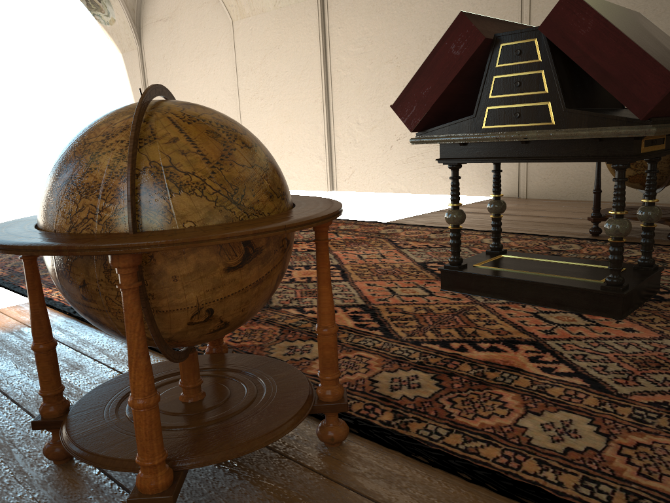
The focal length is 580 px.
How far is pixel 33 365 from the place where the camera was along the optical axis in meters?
3.44

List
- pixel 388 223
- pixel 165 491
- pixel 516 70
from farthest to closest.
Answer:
pixel 388 223 > pixel 516 70 > pixel 165 491

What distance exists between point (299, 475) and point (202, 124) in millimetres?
1308

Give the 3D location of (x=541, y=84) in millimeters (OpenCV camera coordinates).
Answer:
(1262, -1089, 3548)

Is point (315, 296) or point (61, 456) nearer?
point (61, 456)

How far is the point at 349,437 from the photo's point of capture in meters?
2.42

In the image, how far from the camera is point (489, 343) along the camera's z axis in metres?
3.32

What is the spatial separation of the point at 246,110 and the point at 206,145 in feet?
44.7

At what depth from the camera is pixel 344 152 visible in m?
13.0

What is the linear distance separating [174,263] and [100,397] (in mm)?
933

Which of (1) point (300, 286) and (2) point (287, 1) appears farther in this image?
(2) point (287, 1)

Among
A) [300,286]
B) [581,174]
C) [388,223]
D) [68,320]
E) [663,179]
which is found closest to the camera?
[68,320]

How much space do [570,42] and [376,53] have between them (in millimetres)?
9085

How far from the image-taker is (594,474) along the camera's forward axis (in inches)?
80.1

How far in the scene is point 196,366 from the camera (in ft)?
7.49

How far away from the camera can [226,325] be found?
2018 millimetres

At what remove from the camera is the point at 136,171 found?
1748 millimetres

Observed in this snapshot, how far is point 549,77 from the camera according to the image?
3.51m

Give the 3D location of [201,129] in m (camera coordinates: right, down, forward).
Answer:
(-0.43, -0.43, 1.88)

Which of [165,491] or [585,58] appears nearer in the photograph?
[165,491]

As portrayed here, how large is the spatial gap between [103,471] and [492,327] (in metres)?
2.34

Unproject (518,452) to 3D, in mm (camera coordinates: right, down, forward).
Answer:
(694, 715, 2194)

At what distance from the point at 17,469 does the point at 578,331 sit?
2.96 m
